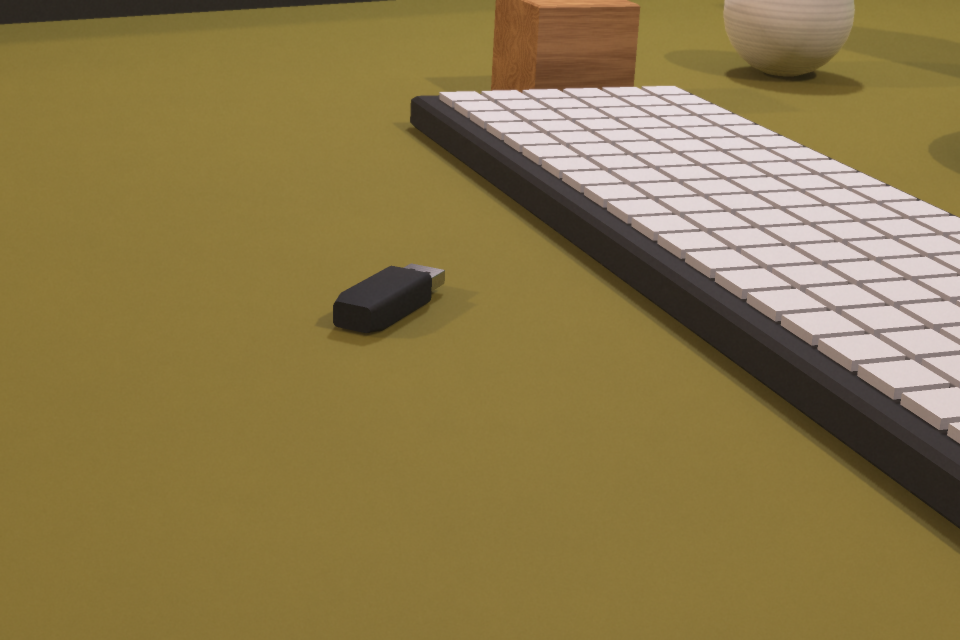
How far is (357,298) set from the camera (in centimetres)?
46.6

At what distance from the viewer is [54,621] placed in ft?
1.020

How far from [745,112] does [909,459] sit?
0.412 metres

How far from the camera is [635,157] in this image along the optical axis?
0.614 meters

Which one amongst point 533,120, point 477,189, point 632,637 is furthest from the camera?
point 533,120

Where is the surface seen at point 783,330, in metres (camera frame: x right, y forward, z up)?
(0.082, 0.445, -0.003)

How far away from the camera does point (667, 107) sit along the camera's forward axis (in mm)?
691

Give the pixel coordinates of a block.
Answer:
(564, 44)

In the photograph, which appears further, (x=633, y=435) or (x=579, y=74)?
(x=579, y=74)

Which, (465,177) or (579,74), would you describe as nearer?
(465,177)

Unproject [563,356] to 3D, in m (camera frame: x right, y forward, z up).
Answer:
(0.023, 0.457, -0.010)

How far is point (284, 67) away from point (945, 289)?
16.80 inches

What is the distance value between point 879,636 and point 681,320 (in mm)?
174

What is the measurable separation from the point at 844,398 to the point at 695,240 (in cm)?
11.6

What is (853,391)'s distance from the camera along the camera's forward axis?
405 millimetres

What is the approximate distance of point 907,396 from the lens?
39.6cm

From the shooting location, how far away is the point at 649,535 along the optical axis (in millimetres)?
357

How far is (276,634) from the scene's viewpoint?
0.311 m
